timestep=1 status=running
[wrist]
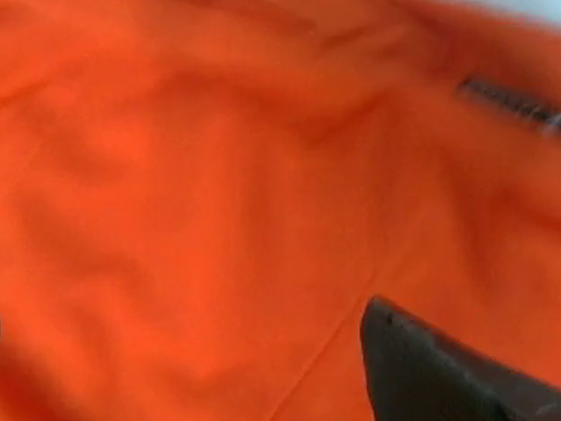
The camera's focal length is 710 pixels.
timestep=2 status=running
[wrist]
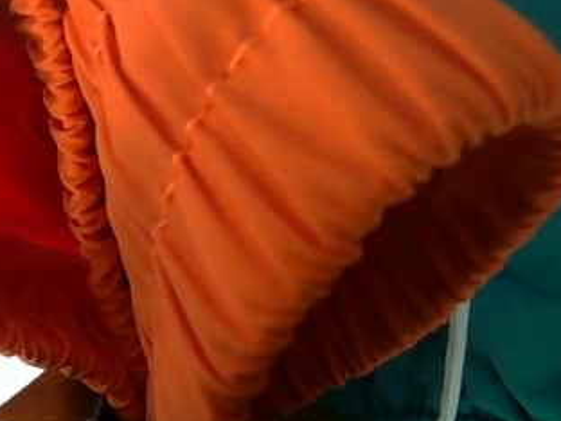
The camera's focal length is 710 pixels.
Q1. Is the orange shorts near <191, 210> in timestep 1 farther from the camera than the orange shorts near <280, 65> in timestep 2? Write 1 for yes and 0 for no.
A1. 1

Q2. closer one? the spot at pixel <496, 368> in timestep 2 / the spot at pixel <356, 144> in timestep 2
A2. the spot at pixel <356, 144> in timestep 2

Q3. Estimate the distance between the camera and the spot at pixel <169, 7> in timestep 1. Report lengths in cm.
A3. approximately 29cm

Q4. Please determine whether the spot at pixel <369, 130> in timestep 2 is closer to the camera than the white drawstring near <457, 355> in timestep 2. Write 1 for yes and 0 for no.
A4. 1

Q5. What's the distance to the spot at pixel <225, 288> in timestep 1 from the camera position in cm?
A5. approximately 29cm

